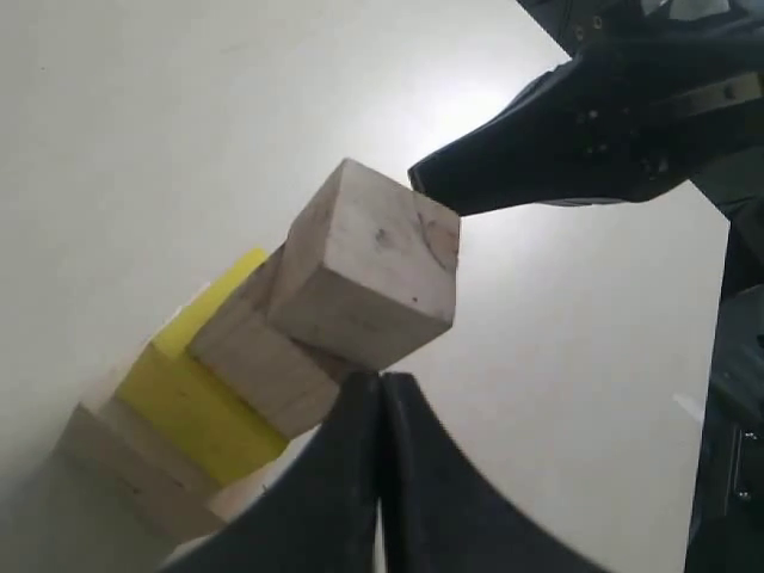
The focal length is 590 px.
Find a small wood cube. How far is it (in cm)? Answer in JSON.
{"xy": [364, 291], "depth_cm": 14.4}
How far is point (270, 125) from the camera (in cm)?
45.6
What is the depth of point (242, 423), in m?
0.205
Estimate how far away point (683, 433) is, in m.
0.555
